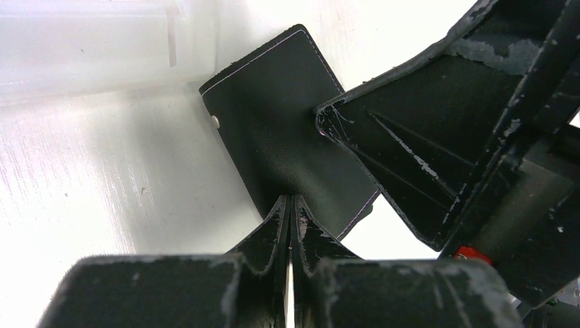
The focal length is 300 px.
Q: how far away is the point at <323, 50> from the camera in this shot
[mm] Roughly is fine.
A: 181 mm
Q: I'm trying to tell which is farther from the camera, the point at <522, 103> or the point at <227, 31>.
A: the point at <227, 31>
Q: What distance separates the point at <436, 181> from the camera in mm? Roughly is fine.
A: 95 mm
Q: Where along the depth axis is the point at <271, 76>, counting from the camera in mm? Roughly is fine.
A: 148 mm
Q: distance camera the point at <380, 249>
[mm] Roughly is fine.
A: 201 mm
